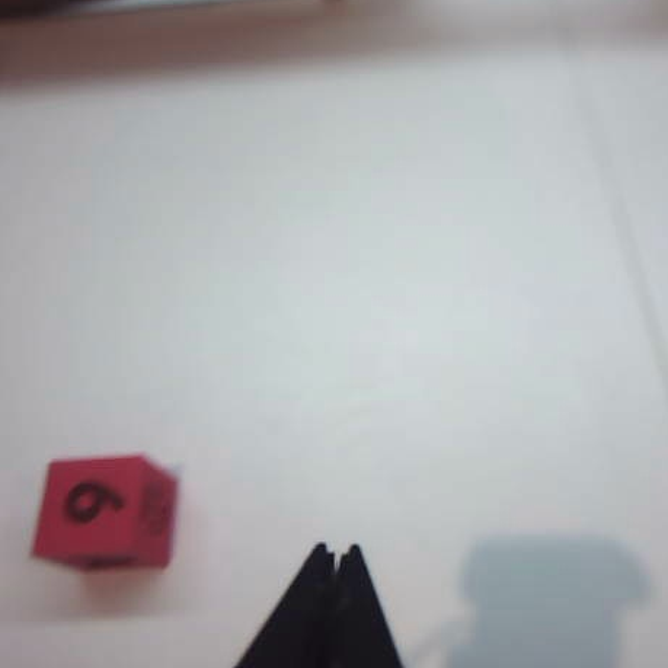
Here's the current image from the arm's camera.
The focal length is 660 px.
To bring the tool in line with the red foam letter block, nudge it left.
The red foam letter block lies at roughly 34 cm from the camera.
